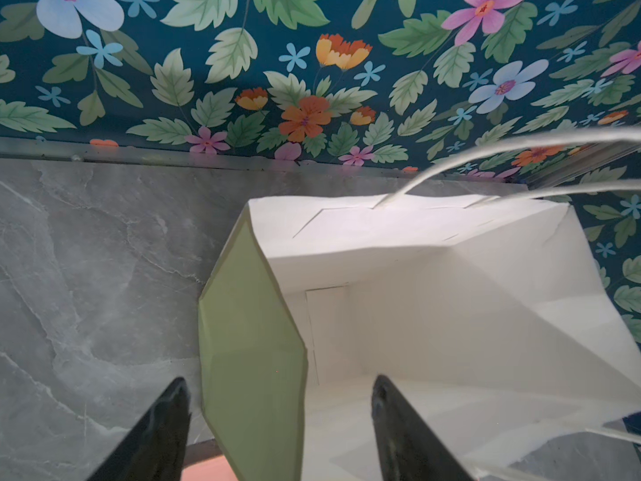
- jaw tip to the paper bag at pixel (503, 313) distance: 213 mm
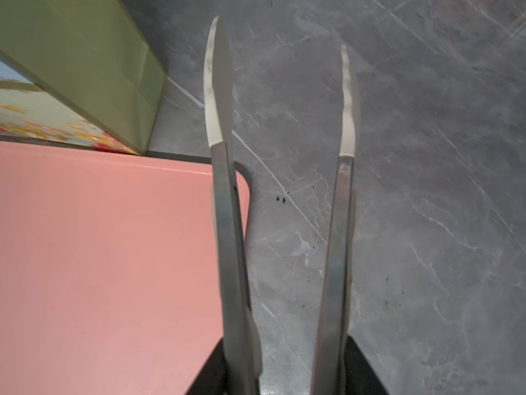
- jaw tip to the pink tray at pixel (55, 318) distance: 329 mm
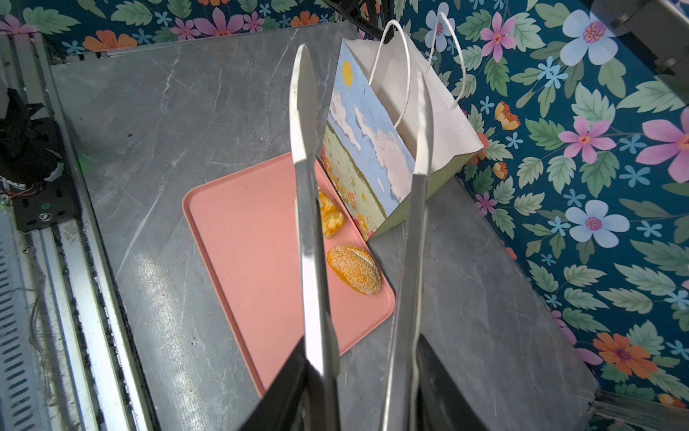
- jaw tip to the pastry at pixel (350, 261) distance: 348 mm
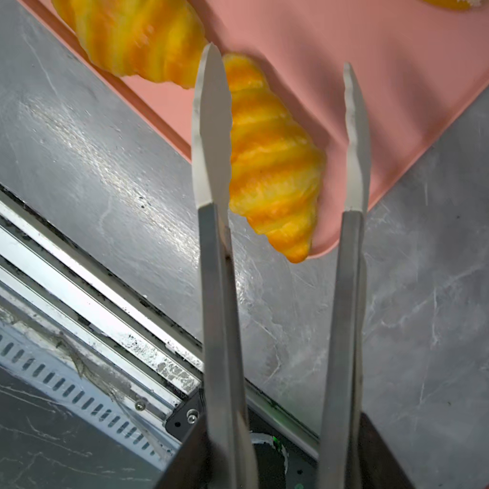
- jaw tip to the croissant at pixel (277, 160) distance: 168 mm
